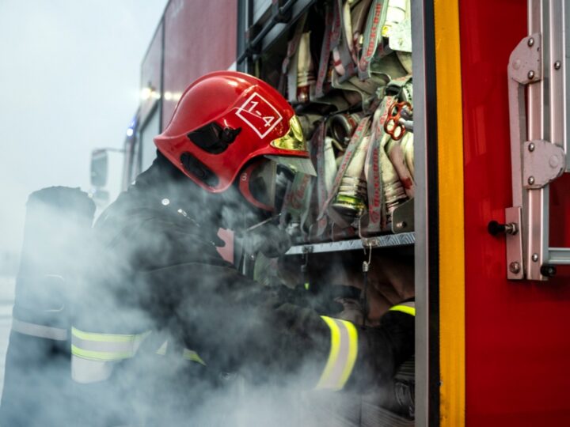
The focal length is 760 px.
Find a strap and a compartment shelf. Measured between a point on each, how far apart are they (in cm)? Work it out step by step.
Strap: pixel (374, 177), depth ≈ 163.6 cm
Compartment shelf: pixel (355, 244), depth ≈ 166.0 cm
Difference in the image plane ≈ 15.1 cm
Depth difference = 166.0 - 163.6 = 2.4 cm
Distance = sqrt(difference in the image plane^2 + depth difference^2) = sqrt(15.1^2 + 2.4^2) = 15.3 cm
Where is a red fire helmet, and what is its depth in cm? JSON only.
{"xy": [232, 130], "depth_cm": 159.9}
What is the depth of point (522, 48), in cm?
124.0
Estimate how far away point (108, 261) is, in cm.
140.9
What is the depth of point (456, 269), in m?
1.212
